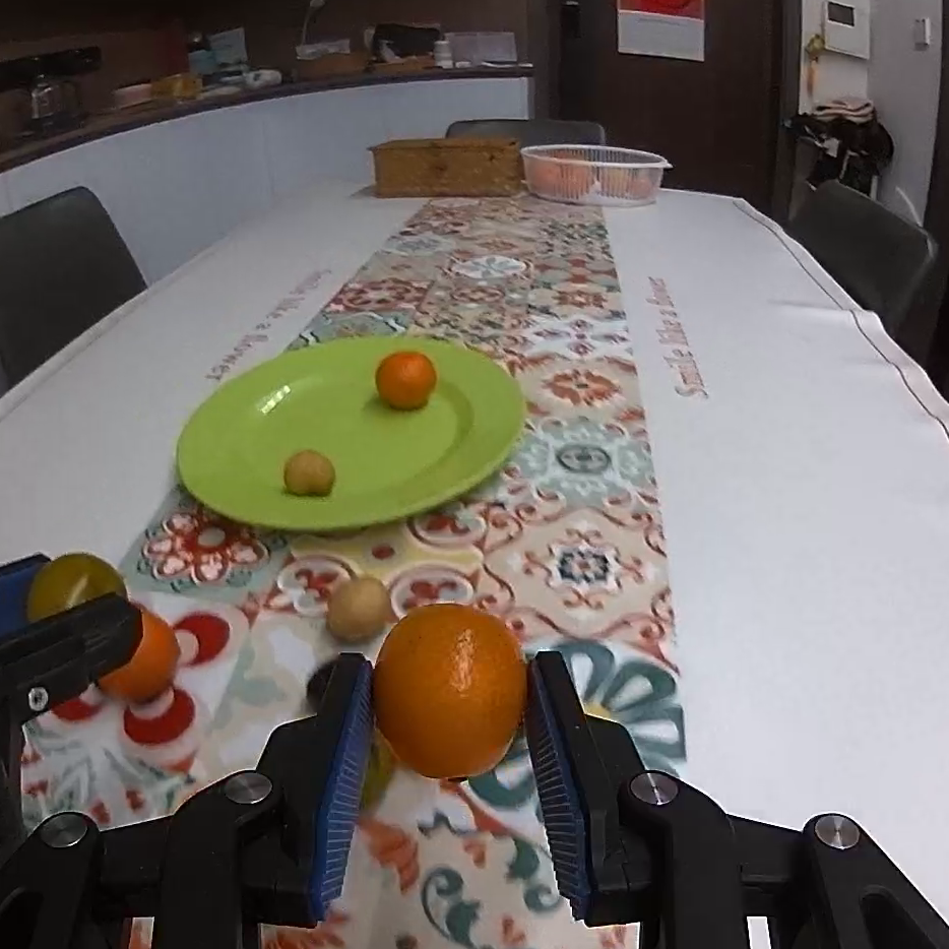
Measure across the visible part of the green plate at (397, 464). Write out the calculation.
True size ≈ 21.7 cm
Edge pixels: (179, 469), (522, 396)
Size in the image = √((522 − 179)² + (469 − 396)²) = 351 px
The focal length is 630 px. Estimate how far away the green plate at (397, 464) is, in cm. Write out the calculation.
Distance = focal length × true size / size in the image = 630 × 21.7 / 351 = 38.9 cm
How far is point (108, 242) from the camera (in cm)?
107.3
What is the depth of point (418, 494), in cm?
32.1
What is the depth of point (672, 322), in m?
0.53
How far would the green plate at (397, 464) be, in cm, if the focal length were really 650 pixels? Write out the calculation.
Distance = focal length × true size / size in the image = 650 × 21.7 / 351 = 40.2 cm
